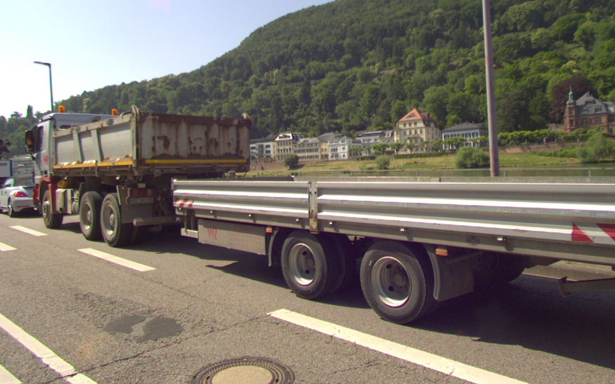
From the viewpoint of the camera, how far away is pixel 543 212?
3412 mm

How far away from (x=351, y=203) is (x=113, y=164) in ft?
19.3

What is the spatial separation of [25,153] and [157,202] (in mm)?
6594

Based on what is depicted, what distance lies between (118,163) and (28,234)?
540cm

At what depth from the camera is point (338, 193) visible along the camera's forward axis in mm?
8336

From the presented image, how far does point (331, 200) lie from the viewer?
16.5ft

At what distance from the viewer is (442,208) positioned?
4005 mm

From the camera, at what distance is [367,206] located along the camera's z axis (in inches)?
182

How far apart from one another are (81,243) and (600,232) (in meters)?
9.92

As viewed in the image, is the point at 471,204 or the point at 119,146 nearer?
the point at 471,204

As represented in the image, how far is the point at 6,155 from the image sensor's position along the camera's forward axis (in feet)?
89.8

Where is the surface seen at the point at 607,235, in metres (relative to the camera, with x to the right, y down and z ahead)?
(2.05, 0.29, 3.25)

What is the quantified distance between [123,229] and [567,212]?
26.2 feet

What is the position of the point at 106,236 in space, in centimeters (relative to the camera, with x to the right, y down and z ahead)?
(-410, 87, 970)

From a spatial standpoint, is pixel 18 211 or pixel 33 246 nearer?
pixel 33 246

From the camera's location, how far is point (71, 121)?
42.3 feet

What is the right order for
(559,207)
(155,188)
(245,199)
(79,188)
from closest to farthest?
(559,207) → (245,199) → (155,188) → (79,188)

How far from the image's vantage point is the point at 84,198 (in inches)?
411

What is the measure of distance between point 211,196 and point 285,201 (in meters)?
1.60

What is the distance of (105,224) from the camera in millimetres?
9749

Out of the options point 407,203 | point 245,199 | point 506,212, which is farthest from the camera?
point 245,199

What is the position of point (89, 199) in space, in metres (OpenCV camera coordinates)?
(-4.77, 0.15, 10.35)

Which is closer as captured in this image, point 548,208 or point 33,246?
point 548,208
